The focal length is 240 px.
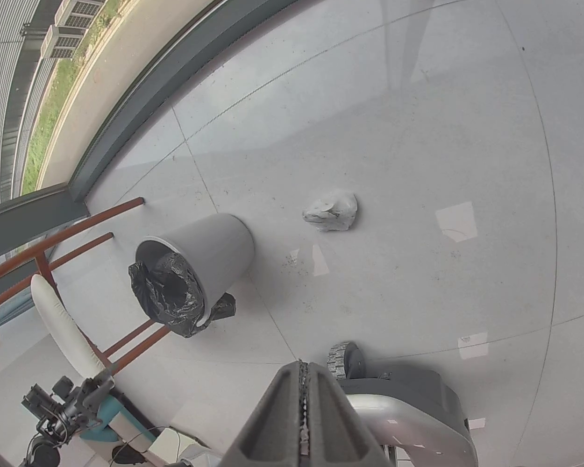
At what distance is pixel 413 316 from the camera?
545mm

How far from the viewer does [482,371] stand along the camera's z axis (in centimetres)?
52.1

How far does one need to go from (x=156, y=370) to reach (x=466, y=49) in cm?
199.8

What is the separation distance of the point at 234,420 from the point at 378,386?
1222 millimetres

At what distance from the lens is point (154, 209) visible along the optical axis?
745 millimetres

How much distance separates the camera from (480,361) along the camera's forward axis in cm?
51.3

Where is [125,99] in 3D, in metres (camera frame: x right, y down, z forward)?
(-0.476, -0.382, 0.567)

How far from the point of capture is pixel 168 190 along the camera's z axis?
69.3 centimetres

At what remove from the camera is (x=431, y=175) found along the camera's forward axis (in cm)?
42.3

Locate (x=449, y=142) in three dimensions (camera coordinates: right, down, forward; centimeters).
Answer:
(29.2, -17.4, 38.7)

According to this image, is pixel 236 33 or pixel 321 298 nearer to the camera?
pixel 236 33

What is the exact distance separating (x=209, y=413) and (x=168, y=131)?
1624mm

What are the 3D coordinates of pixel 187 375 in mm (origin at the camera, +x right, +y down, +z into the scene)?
(-590, 772, 1162)

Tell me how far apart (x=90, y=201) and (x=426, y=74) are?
1.255m

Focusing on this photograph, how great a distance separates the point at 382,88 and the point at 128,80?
62.4 centimetres

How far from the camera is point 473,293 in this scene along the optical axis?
1.526ft

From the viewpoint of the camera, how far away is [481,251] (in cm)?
42.9

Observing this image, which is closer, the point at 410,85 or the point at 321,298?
the point at 410,85

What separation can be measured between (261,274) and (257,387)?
0.606m

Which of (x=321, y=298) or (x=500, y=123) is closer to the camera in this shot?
(x=500, y=123)

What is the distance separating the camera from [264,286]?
688mm
